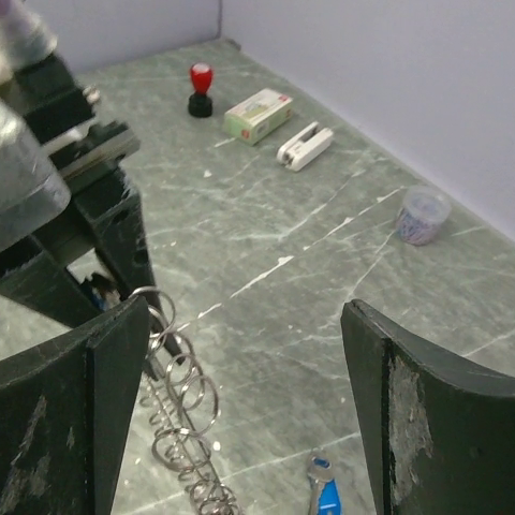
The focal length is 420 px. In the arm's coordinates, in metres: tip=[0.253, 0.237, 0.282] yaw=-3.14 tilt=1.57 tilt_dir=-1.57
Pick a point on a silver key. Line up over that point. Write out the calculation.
Silver key: pixel (320, 469)
Where the gripper would land: (219, 474)
Error right in the picture: about 0.089 m
Error up in the picture: about 0.007 m
Picture right, in the arm's axes = (cos(yaw), sin(yaw)) = (cos(-3.14), sin(-3.14)) = (-1.000, -0.002)
Picture up, in the arm's axes = (-sin(yaw), cos(yaw)) = (0.002, -1.000)
Move = error right * picture right + error up * picture up = 0.089 * (-1.000, -0.002) + 0.007 * (0.002, -1.000) = (-0.089, -0.007) m
Goal = tip + move = (0.253, 0.237) + (-0.089, -0.007) = (0.164, 0.230) m
Length of the move = sqrt((-0.089)^2 + (-0.007)^2) = 0.089 m
Lined up before the move (within 0.02 m)? 0.089 >= 0.02, so no
